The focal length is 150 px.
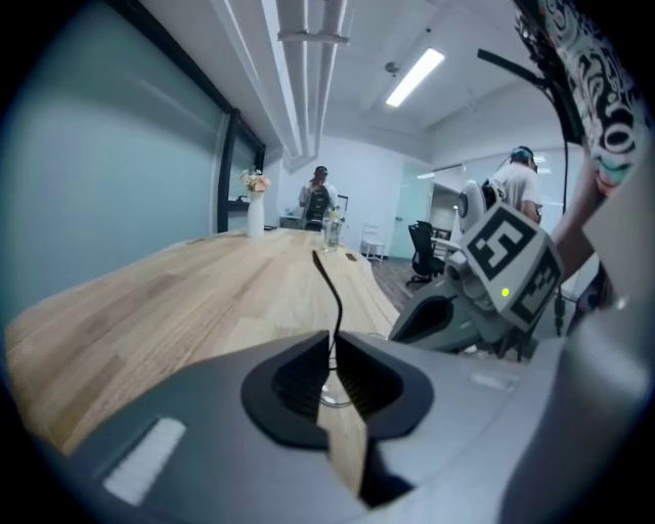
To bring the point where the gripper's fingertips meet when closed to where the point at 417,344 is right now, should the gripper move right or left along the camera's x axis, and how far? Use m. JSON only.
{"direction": "right", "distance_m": 0.082}

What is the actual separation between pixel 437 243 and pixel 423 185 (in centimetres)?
192.4

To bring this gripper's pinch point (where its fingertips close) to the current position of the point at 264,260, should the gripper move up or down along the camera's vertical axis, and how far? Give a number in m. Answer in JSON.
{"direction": "up", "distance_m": 0.049}

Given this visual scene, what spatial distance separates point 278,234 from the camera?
92.6 cm

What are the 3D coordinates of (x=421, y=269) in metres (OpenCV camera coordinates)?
(1.324, 0.153, 2.043)

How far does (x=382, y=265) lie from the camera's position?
3205 mm

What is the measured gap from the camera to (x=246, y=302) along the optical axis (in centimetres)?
24.1

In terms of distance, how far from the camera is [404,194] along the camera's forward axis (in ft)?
10.899

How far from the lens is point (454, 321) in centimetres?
11.8

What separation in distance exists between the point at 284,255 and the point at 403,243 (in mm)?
3735

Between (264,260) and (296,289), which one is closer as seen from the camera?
(296,289)

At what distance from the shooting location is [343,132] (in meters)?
2.777

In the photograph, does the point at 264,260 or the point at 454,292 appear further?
the point at 264,260

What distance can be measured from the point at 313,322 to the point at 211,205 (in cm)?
143.0

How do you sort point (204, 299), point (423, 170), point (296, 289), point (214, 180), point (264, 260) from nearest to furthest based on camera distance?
1. point (204, 299)
2. point (296, 289)
3. point (264, 260)
4. point (214, 180)
5. point (423, 170)

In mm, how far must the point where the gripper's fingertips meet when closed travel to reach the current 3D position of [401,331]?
100

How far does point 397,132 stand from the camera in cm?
289.9

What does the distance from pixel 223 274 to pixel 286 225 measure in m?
2.516

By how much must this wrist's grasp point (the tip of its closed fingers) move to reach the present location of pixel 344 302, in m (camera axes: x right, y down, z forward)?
(0.021, 0.030, 0.181)

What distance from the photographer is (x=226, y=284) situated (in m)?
0.286

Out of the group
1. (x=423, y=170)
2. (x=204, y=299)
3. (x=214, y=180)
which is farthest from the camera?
(x=423, y=170)

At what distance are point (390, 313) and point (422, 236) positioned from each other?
2.025 m

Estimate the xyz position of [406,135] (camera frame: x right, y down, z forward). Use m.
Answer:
(1.880, -3.016, 2.940)

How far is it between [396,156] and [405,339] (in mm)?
4107

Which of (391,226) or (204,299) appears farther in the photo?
(391,226)

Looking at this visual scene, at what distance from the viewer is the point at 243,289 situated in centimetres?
28.1

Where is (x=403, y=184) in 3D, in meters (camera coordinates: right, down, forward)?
(1.757, -1.768, 3.255)
